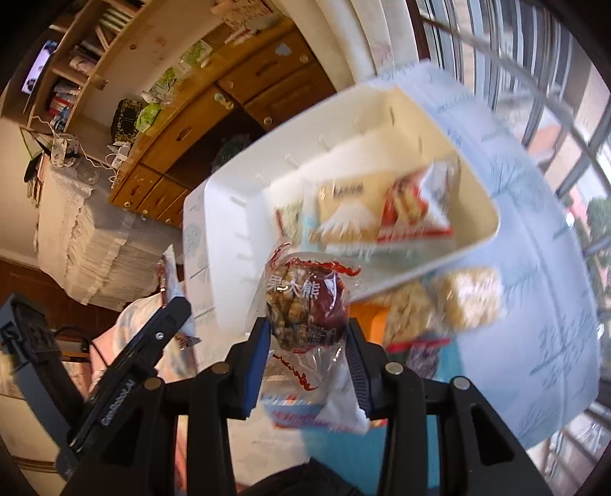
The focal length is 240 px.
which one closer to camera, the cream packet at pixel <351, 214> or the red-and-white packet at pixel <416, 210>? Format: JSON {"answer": "red-and-white packet"}
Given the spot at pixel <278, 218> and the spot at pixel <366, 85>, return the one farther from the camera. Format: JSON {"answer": "spot at pixel <278, 218>"}
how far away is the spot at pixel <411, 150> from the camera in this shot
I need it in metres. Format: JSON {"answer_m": 0.28}
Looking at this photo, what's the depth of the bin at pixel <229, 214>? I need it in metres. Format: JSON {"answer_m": 0.36}
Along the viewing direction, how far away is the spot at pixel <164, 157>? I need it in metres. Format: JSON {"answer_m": 0.80}
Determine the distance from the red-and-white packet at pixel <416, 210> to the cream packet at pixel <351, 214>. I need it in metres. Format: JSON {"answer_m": 0.09}
